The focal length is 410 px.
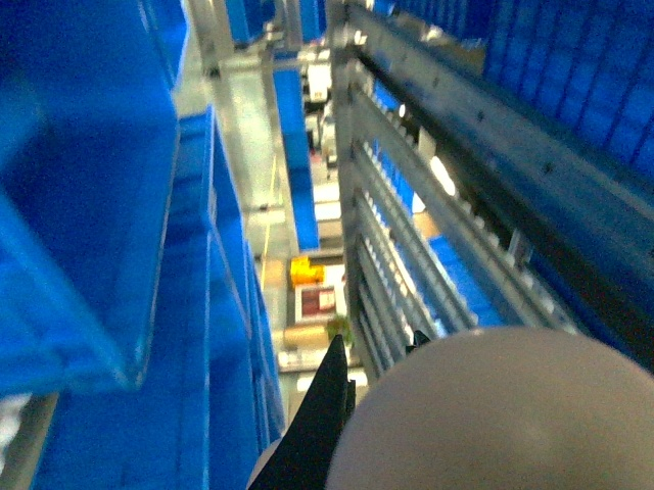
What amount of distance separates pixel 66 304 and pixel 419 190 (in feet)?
1.71

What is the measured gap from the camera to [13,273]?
191 millimetres

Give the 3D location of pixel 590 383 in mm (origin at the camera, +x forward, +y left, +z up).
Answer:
(63, -40, -20)

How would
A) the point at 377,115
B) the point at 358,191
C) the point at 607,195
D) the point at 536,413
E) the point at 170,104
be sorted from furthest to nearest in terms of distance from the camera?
the point at 358,191
the point at 377,115
the point at 170,104
the point at 607,195
the point at 536,413

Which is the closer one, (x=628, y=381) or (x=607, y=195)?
(x=628, y=381)

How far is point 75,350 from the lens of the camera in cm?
23.5

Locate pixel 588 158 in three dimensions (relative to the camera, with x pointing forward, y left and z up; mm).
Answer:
(325, -200, 76)

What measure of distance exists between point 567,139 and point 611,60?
6.4cm

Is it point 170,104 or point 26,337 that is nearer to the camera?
point 26,337

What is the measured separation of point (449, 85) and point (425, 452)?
51.6 cm

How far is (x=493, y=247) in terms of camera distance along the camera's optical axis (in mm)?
486

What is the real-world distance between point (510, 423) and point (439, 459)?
12mm

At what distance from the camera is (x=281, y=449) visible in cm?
7.6

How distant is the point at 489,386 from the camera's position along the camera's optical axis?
6.5 centimetres

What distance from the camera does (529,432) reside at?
59 mm

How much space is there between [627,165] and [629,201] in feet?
0.10

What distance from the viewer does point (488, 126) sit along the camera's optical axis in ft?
1.42

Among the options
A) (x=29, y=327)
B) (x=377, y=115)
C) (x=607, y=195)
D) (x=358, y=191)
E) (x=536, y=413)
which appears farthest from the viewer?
(x=358, y=191)

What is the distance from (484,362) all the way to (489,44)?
0.47 metres

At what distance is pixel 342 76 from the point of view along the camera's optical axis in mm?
883

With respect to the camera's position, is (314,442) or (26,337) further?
(26,337)

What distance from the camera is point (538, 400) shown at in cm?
6.2

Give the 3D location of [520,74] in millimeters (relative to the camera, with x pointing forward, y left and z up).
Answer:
(404, -182, 179)
